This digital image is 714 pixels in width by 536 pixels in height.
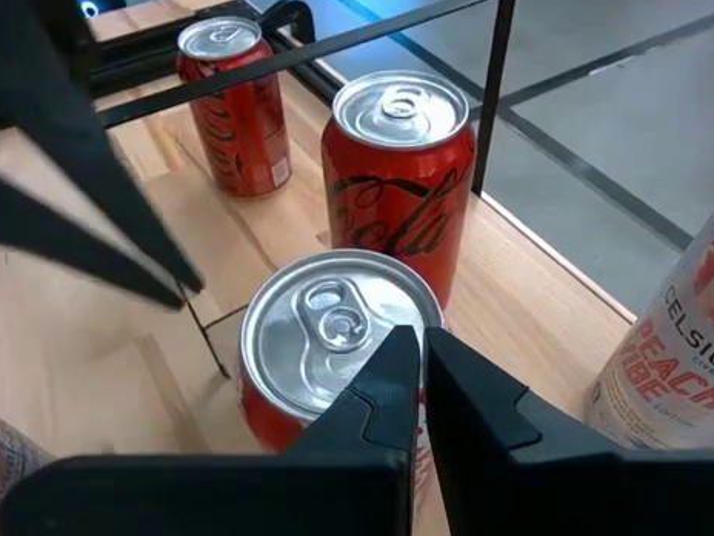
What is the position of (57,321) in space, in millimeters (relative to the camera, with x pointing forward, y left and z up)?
(345, 201, -36)

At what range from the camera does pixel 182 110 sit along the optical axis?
0.500 meters

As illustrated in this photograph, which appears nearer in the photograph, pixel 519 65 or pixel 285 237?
pixel 285 237

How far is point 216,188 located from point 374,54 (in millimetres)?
2163

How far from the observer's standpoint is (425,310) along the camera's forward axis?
0.136 metres

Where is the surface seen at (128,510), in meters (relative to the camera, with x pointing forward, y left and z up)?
(0.036, 0.016, -0.017)

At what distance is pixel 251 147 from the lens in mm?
368

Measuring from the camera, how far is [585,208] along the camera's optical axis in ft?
5.269

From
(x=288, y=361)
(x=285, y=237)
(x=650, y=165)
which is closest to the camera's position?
(x=288, y=361)

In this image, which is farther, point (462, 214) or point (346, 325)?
point (462, 214)

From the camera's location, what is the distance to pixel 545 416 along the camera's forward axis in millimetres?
65

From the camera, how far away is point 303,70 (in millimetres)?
522

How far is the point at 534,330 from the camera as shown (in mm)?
272

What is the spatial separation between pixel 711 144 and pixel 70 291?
214.5 cm

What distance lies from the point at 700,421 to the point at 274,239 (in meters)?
0.292

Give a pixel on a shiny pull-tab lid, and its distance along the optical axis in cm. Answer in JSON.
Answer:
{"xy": [331, 347], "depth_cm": 12.7}

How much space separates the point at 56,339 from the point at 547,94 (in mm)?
2125

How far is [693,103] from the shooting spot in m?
1.952
